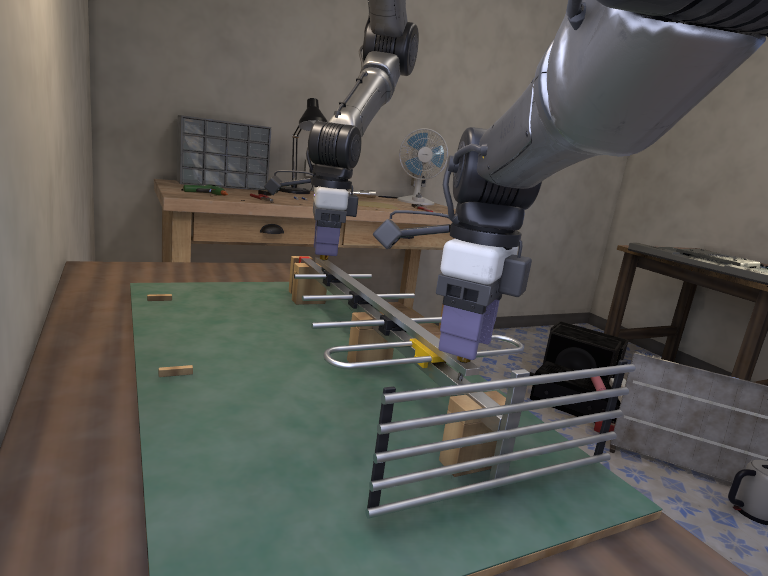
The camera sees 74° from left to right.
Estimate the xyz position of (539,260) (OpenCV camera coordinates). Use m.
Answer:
(1.124, -0.199, 3.680)

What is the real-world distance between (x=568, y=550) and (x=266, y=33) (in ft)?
8.446

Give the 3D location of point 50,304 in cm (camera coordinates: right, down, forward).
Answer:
(-57.0, 2.8, 87.0)

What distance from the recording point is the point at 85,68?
1.891 m

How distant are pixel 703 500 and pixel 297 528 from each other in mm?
2130

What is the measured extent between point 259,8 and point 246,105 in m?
0.442

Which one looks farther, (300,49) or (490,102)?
(490,102)

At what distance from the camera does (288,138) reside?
8.652 ft

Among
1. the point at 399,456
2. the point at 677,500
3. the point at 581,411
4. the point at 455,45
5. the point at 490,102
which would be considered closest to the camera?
the point at 399,456

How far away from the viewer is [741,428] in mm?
2079

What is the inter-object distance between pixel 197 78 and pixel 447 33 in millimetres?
1392

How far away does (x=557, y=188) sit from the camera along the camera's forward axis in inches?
139.90

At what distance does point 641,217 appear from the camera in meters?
3.674

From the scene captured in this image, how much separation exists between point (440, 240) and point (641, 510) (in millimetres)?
2100

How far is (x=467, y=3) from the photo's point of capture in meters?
2.854

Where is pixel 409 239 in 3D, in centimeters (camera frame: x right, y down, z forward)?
(12.4, -23.5, 246.7)

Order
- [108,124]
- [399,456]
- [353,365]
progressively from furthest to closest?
[108,124], [353,365], [399,456]

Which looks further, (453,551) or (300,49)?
(300,49)

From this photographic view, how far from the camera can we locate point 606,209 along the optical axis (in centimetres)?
383.1

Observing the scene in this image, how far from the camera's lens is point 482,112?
3105mm

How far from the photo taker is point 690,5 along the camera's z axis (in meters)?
0.175

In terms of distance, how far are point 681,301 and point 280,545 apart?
3.562m
